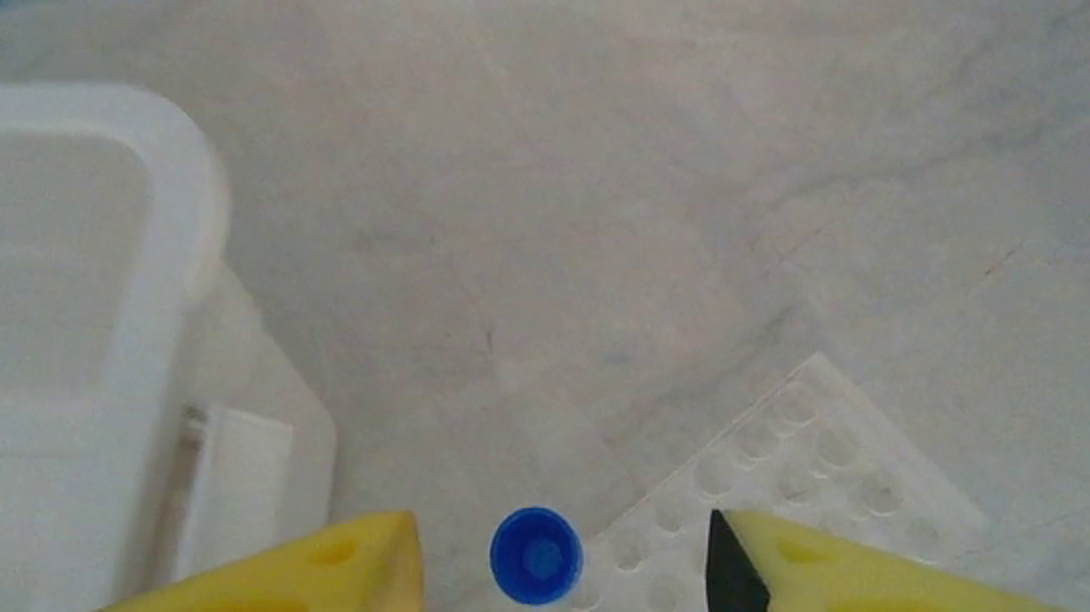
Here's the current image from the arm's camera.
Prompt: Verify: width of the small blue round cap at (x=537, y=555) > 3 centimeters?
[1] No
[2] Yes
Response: [1]

